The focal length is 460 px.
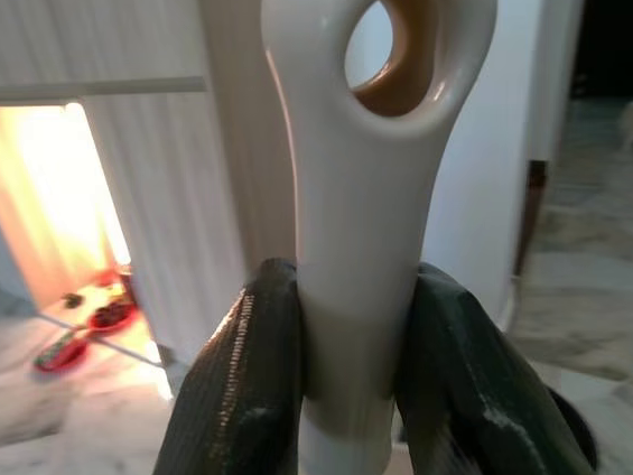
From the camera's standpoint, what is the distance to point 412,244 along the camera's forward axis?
7.4 centimetres

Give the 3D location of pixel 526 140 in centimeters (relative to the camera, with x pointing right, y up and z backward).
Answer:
(45.3, 20.9, -98.6)

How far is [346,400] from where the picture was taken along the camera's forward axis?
85mm

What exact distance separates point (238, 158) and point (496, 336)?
83.2cm

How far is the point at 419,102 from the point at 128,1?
900mm

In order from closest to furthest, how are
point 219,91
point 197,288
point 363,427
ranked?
point 363,427 < point 219,91 < point 197,288

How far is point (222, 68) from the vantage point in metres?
0.802

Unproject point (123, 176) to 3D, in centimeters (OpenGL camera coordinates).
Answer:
(-42.6, 13.5, -100.9)

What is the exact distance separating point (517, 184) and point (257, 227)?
0.588 m

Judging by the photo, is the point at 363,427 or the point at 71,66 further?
the point at 71,66

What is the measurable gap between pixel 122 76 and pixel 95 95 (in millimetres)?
101

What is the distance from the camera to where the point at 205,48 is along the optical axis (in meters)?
0.766

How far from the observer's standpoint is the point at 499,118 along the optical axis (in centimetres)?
98.7

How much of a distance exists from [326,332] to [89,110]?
3.467 feet

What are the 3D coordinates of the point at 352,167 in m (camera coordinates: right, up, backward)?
(0.005, 0.010, -0.064)

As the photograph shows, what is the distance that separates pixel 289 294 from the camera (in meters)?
0.075

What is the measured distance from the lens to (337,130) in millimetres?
62

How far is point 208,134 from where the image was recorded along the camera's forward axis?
836 mm

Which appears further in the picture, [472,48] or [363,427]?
[363,427]

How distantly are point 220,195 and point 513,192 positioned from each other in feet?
2.135

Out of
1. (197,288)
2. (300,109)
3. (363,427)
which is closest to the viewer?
(300,109)

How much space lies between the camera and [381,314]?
0.076 metres

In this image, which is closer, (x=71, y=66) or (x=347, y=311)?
(x=347, y=311)
